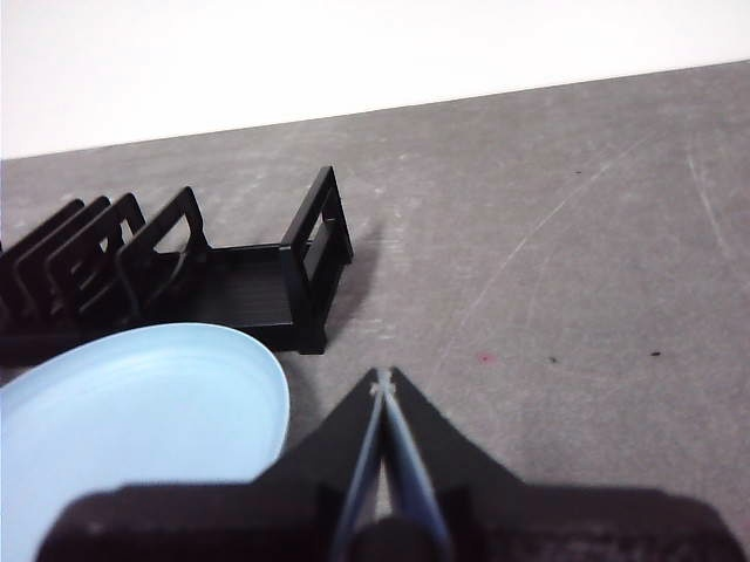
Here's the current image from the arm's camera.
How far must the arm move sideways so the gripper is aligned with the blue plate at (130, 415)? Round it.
Left 15 cm
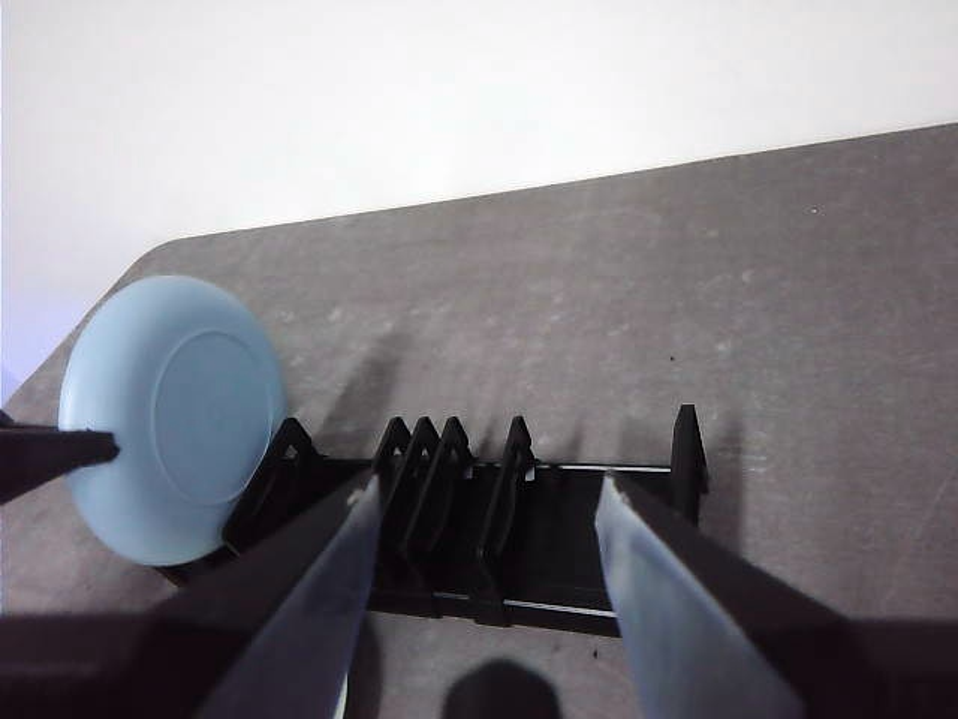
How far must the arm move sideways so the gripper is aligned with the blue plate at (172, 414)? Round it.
Left 19 cm
